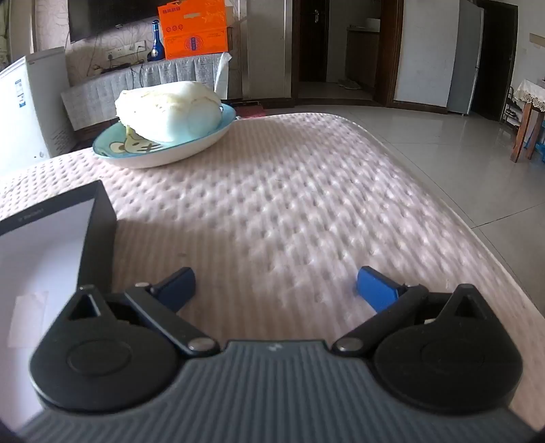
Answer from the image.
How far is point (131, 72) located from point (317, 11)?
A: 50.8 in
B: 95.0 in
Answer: B
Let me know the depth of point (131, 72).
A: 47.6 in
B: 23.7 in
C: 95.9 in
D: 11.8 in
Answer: A
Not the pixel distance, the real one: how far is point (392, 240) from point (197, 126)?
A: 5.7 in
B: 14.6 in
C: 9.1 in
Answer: C
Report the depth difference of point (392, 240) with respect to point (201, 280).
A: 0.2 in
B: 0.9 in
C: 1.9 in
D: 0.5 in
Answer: B
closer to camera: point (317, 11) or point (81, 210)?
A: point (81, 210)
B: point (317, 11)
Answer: A
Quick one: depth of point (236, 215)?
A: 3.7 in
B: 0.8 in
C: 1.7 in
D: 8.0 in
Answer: D
